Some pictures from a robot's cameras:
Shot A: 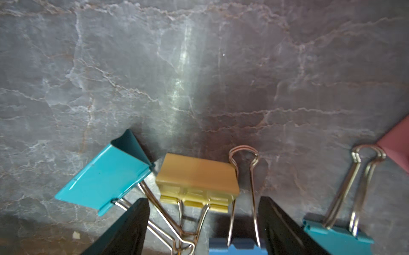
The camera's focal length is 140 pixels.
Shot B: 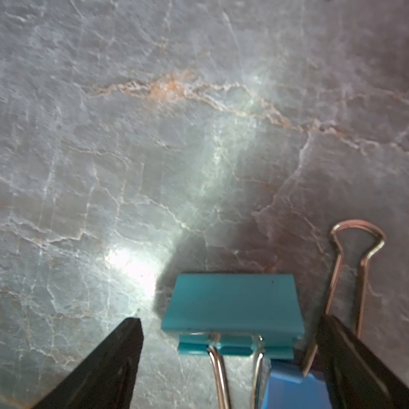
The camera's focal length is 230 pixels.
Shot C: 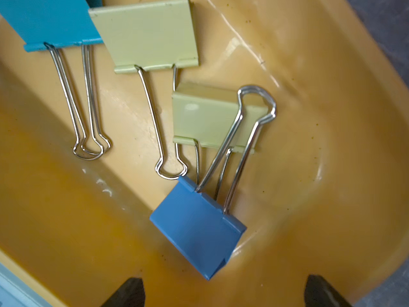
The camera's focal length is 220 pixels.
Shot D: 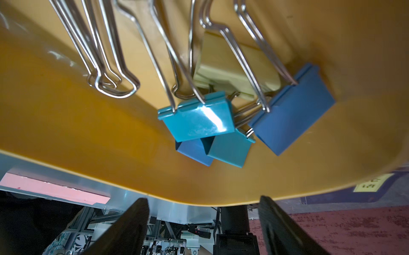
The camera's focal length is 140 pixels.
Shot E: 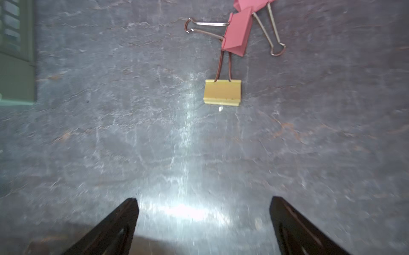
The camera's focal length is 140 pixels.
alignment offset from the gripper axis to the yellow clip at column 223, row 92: right 3 cm; up 4 cm
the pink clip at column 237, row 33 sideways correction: right 5 cm
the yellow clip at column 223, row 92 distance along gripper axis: 13 cm
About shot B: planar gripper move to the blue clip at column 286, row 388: right 3 cm; down 3 cm
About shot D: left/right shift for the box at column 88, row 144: left 9 cm
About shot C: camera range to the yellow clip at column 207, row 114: 12 cm
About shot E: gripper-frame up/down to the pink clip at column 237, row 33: up 11 cm
